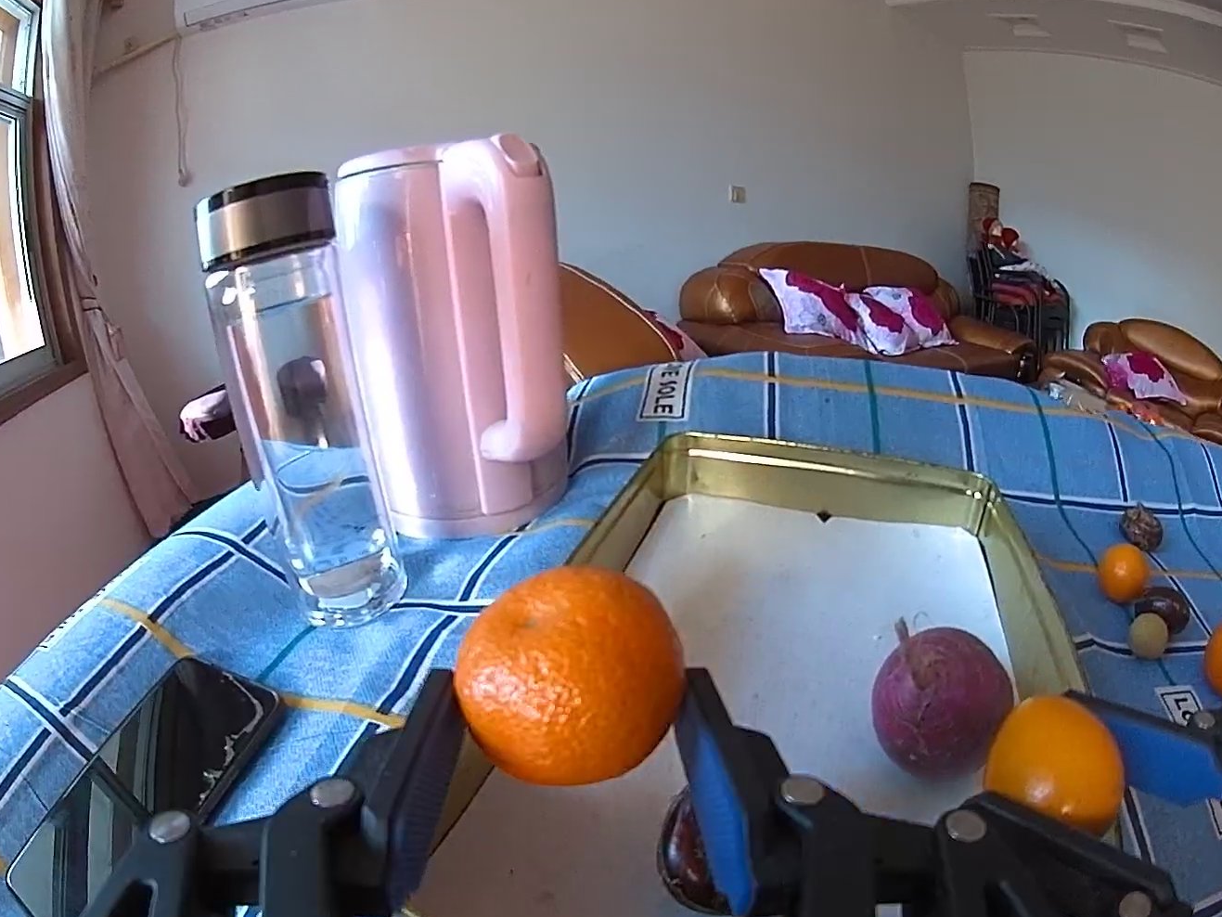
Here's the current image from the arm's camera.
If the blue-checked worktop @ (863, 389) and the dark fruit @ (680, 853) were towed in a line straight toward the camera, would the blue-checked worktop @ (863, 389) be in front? No.
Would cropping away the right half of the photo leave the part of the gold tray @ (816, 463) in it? No.
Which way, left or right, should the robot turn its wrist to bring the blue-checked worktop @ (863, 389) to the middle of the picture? Right.
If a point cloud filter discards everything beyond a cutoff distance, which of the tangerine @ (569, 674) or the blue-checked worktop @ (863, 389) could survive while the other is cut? The tangerine.
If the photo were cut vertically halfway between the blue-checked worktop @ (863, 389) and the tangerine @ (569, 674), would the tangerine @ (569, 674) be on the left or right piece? Left.
